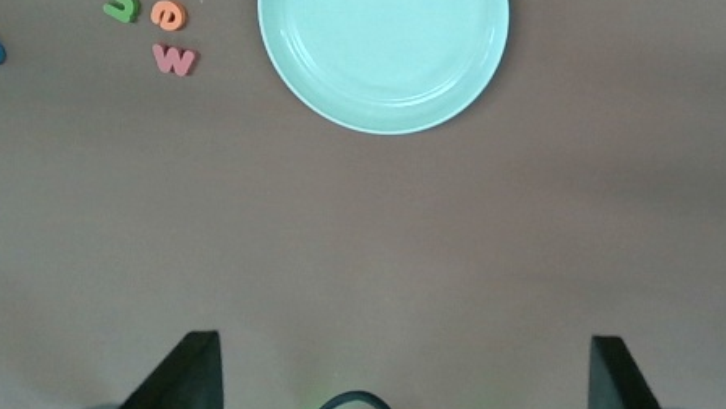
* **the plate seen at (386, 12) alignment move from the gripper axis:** left: 4.0 centimeters / up: 10.7 centimeters
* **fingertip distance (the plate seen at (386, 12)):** 38.4 centimeters
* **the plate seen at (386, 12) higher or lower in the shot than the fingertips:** higher
